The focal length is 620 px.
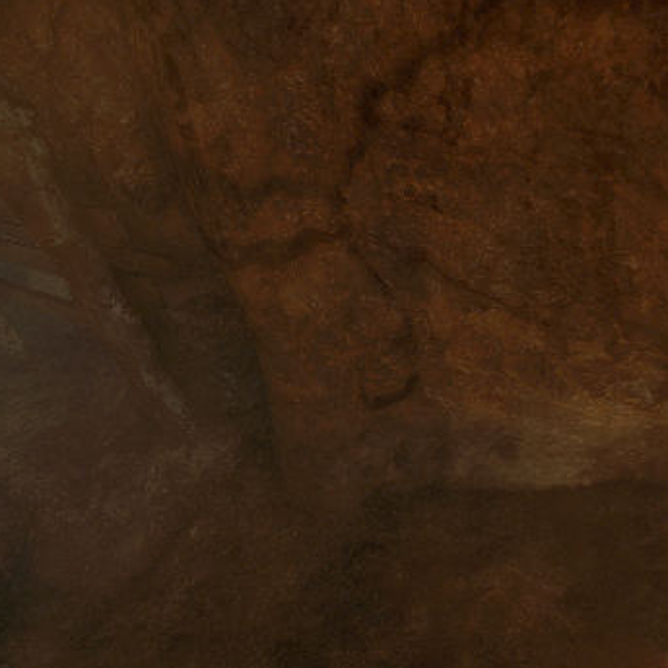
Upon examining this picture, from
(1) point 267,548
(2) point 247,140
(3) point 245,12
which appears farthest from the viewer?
(1) point 267,548

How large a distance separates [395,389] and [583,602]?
5.63 ft

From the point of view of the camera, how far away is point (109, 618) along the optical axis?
13.9 ft

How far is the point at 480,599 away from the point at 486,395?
124 centimetres

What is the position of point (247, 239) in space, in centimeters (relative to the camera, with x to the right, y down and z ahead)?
(-47, -52, 372)

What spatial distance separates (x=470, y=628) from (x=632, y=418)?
1.56 meters

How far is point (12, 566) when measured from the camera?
4747mm

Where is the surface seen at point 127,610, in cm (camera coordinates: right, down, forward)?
(-139, 189, 419)

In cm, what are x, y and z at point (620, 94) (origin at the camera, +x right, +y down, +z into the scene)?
(102, -84, 222)

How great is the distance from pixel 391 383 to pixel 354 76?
1836 millimetres

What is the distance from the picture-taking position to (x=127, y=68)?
151 inches

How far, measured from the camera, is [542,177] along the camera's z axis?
104 inches

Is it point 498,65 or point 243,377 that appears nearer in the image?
point 498,65

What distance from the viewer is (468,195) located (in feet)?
9.33

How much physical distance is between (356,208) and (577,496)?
2.41m

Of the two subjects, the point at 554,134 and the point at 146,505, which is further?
the point at 146,505

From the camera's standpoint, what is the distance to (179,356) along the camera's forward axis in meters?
5.13

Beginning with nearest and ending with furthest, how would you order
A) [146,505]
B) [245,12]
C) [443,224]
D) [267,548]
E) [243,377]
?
[245,12]
[443,224]
[267,548]
[146,505]
[243,377]

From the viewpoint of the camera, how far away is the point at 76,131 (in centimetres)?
421

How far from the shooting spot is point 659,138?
2.22 m

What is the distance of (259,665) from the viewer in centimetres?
362

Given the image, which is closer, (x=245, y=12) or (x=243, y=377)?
(x=245, y=12)

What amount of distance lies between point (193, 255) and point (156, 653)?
2670 millimetres
